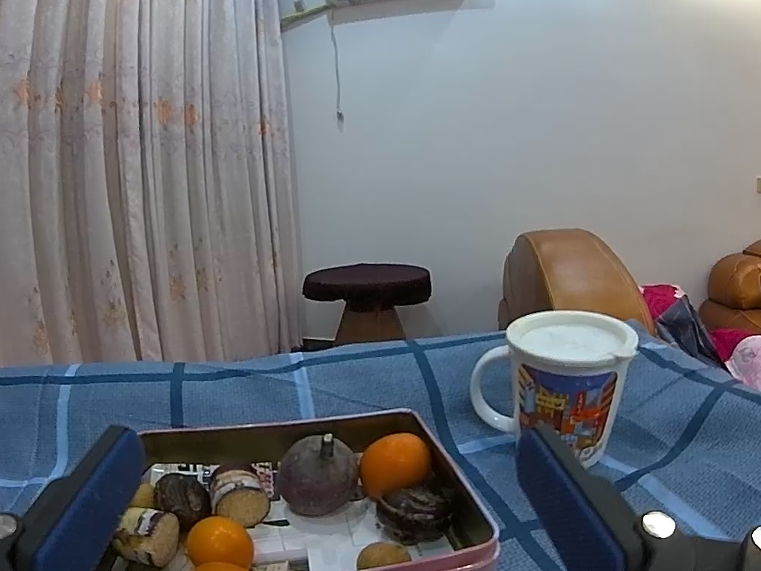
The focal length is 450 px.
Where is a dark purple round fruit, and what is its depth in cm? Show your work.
Position in the image: (319, 476)
Endpoints: (276, 478), (359, 472)
Size in pixels = √((359 - 276)² + (478 - 472)²) = 83 px
Physical size ≈ 5.0 cm
Depth = focal length · physical size / size in pixels = 450 · 5.0 / 83 = 27.1 cm
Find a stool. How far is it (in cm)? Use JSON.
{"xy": [368, 288], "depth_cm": 203.1}
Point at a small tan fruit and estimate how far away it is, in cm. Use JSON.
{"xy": [383, 555], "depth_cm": 19.7}
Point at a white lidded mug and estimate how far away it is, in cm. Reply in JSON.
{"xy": [565, 384], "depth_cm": 25.6}
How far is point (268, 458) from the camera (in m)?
0.307
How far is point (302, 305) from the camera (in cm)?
271.5
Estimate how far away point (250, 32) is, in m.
2.060
